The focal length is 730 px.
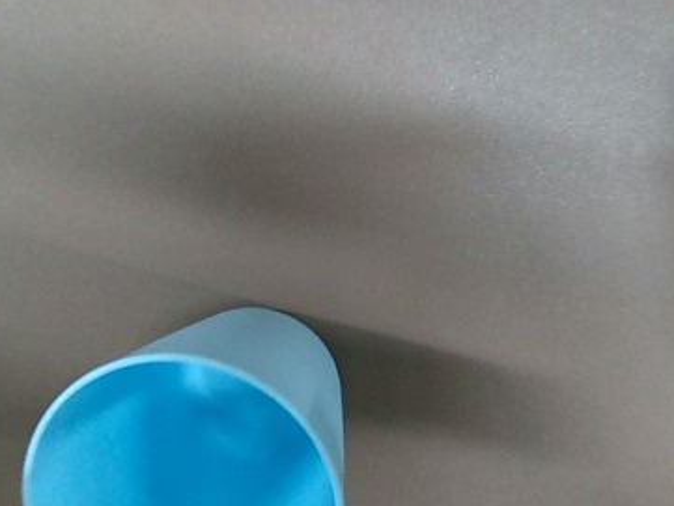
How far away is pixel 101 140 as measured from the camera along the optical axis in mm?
238

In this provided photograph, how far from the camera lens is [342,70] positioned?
0.225 metres

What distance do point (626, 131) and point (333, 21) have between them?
0.315 ft

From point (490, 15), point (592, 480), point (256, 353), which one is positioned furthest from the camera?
point (592, 480)

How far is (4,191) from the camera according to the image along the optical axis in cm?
24.4

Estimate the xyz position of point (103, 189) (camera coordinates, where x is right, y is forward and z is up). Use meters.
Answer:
(-0.076, 0.240, 0.021)

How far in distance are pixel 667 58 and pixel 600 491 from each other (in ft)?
0.466

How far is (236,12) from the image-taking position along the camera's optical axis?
226 mm

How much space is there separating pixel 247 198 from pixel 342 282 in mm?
41

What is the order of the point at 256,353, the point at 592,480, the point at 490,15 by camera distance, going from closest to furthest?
the point at 256,353, the point at 490,15, the point at 592,480

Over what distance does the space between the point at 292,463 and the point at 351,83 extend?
125 mm

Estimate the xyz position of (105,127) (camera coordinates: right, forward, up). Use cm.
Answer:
(-7.4, 23.7, 4.0)

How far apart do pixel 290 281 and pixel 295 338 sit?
2.5cm

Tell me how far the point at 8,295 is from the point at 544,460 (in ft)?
0.624

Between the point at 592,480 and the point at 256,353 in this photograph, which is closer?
the point at 256,353

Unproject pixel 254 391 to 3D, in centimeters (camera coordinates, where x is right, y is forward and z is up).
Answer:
(-2.8, 24.5, -4.7)

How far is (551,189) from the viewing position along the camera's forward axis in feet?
0.735

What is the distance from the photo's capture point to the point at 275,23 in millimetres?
225

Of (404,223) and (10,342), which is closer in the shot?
(404,223)

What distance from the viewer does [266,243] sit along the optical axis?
237 millimetres

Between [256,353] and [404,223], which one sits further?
[404,223]

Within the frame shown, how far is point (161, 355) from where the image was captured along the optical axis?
166 mm

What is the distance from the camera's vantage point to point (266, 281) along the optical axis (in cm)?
23.9
